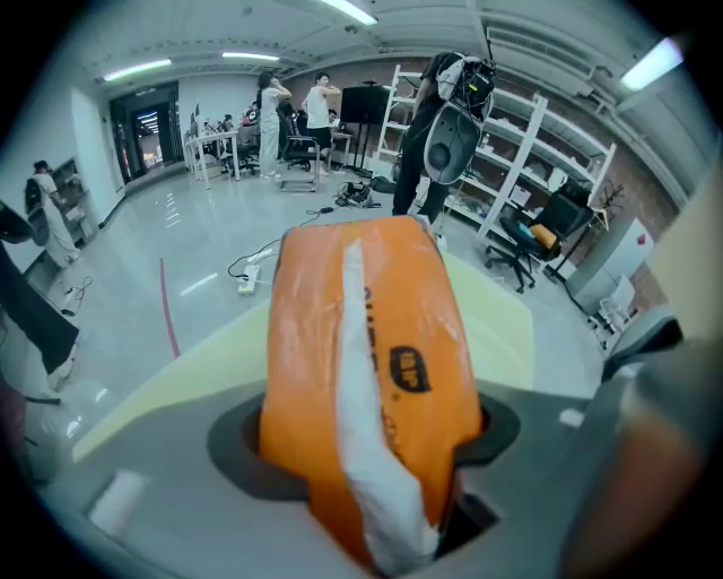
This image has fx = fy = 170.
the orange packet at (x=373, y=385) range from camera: 58 millimetres
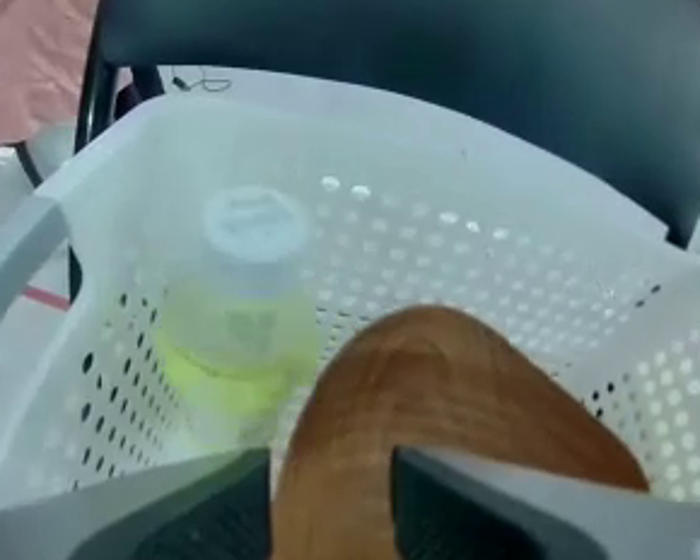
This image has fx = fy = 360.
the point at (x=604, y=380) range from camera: 247 millimetres
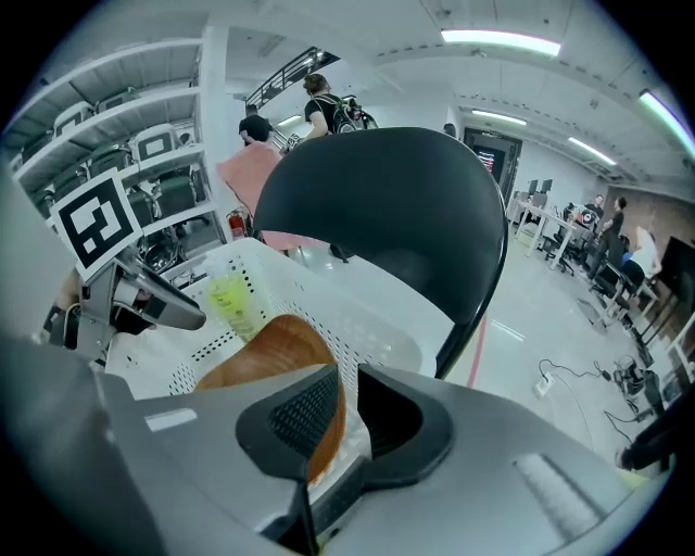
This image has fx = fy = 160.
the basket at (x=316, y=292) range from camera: 187 millimetres
